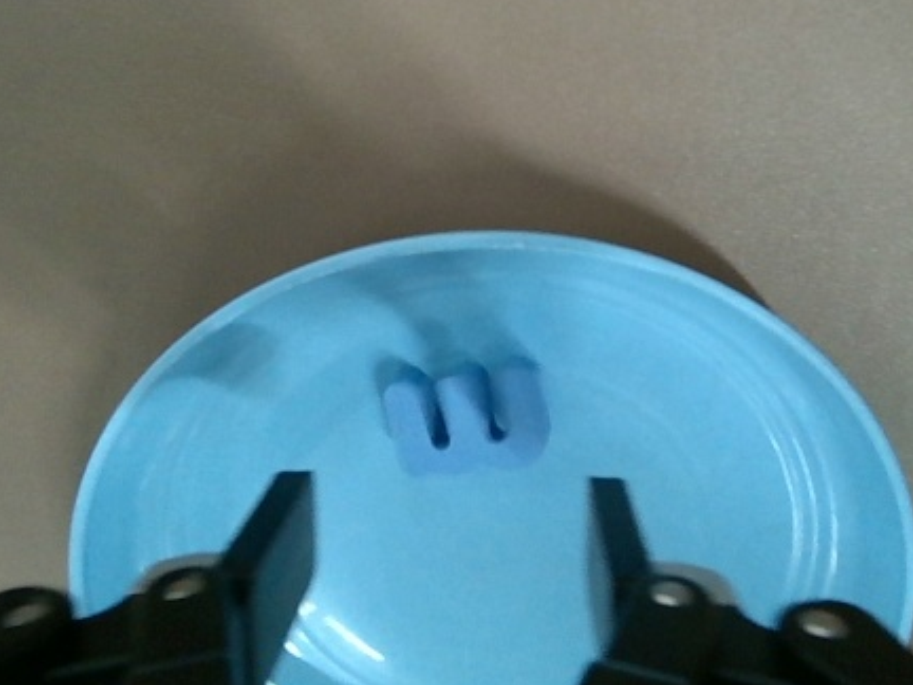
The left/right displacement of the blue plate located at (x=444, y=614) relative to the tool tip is 0.005 m to the left.
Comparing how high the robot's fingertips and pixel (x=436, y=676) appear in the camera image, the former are higher.
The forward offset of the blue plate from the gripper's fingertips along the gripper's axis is 0.052 m.
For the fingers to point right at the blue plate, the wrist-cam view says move down.
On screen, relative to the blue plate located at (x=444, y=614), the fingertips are higher.
